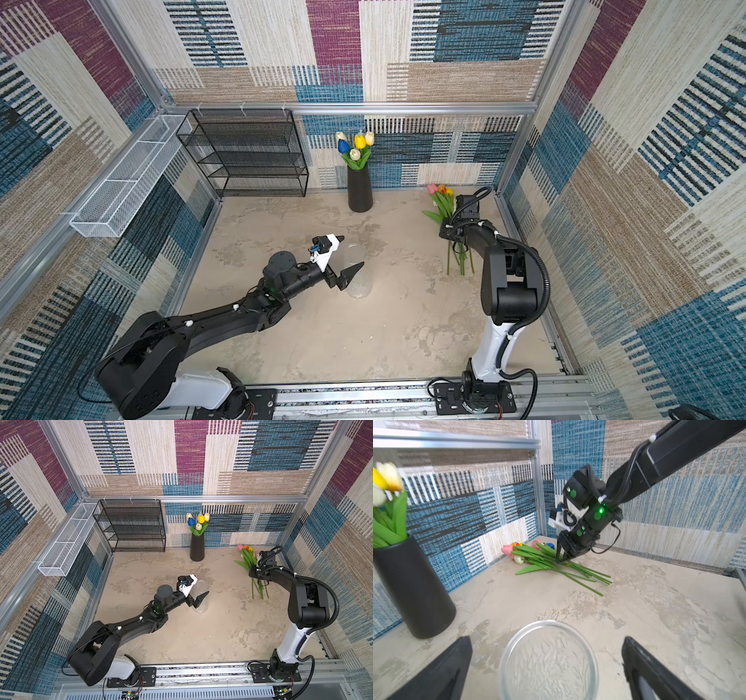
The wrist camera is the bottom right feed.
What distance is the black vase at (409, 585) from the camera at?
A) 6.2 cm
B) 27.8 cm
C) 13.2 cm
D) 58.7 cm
B
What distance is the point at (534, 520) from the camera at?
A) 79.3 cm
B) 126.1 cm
A
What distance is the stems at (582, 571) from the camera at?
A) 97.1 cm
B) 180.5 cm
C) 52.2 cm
C
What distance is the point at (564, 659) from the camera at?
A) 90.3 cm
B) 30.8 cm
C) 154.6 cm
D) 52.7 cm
B
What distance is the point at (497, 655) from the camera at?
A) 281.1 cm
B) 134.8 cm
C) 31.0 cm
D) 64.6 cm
C
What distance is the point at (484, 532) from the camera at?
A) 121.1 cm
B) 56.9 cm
B
